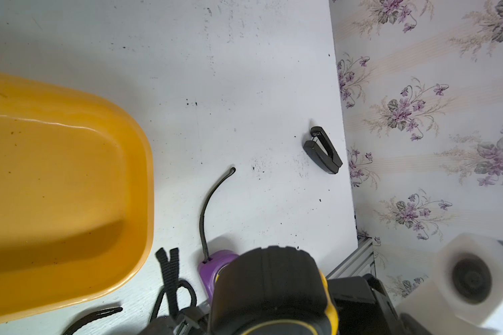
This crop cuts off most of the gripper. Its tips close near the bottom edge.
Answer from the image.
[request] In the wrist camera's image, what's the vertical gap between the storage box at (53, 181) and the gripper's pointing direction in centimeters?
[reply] Up 0.3 cm
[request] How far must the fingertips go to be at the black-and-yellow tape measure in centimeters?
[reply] 1.0 cm
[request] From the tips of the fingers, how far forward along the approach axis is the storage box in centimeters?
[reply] 14.0 cm
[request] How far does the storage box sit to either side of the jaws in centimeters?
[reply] Left 22.4 cm
